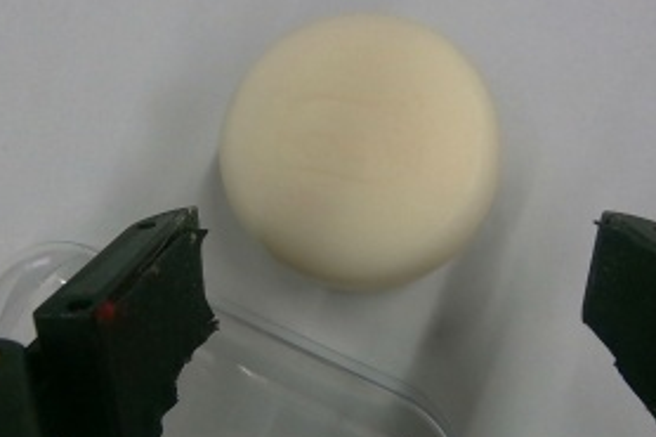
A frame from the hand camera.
Set the gripper width for the round cream ball: how wide is it in centimeters? Answer: About 6.4 centimetres
what depth is the round cream ball at
[centimeters] Answer: About 11.3 centimetres
